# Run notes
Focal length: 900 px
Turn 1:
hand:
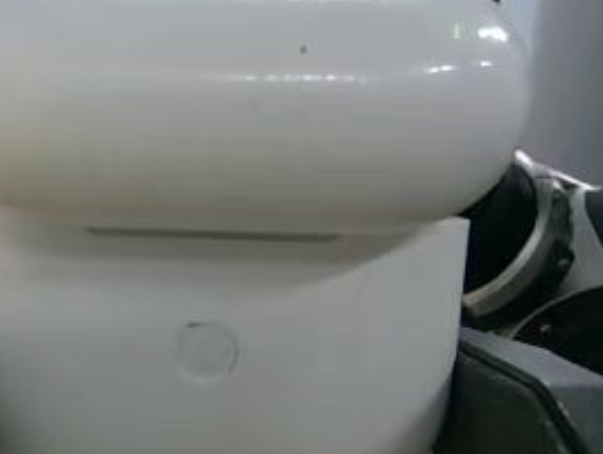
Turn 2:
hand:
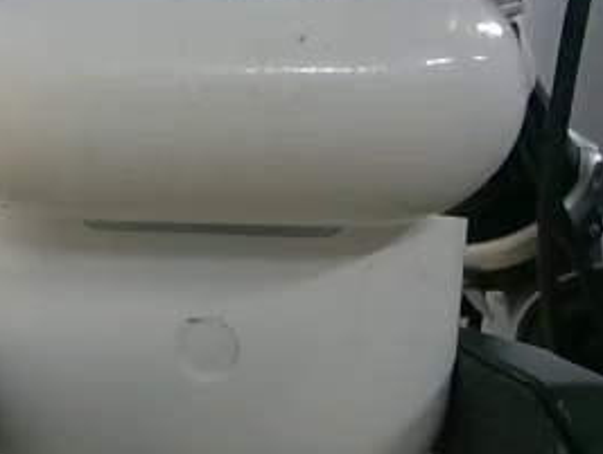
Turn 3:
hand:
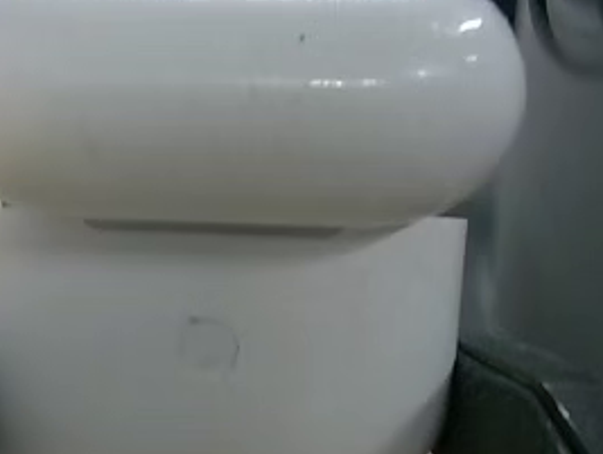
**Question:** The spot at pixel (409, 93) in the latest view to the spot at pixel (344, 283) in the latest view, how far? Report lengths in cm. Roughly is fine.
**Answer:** 2 centimetres.

